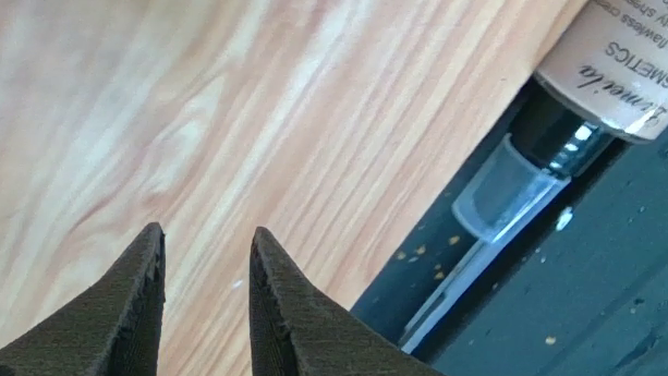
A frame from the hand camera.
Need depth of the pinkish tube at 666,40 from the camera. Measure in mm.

about 171 mm

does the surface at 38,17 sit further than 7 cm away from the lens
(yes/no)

yes

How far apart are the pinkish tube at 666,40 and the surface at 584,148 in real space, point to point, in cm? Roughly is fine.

about 3 cm

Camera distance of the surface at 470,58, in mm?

about 182 mm

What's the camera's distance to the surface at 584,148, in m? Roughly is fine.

about 0.19 m

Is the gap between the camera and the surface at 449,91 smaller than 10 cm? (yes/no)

no

